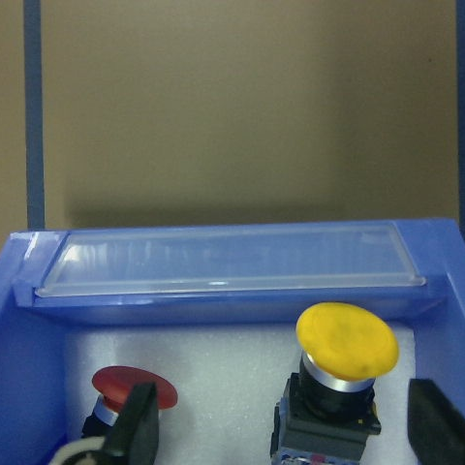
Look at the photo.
From the camera's viewpoint, would 'go left of the red-capped button near (x=113, y=382)' be a good hint for finding the yellow button near (x=349, y=343)?

no

If I exchange the positions of the yellow button near (x=349, y=343) and the red-capped button near (x=113, y=382), which way does the red-capped button near (x=113, y=382) travel in this photo, left or right?

right

